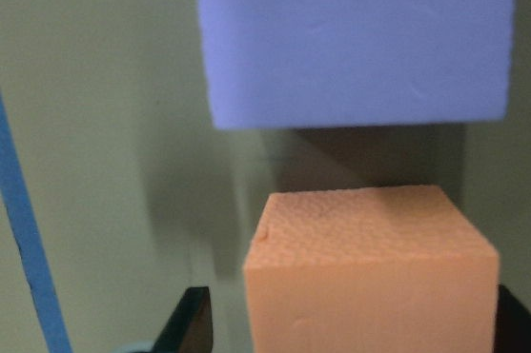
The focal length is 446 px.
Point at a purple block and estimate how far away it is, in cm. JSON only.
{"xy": [357, 42], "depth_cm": 8.6}
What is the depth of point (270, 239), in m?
0.120
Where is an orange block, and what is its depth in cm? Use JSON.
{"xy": [371, 284], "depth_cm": 10.5}
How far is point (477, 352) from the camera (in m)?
0.110
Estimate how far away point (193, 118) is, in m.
0.153
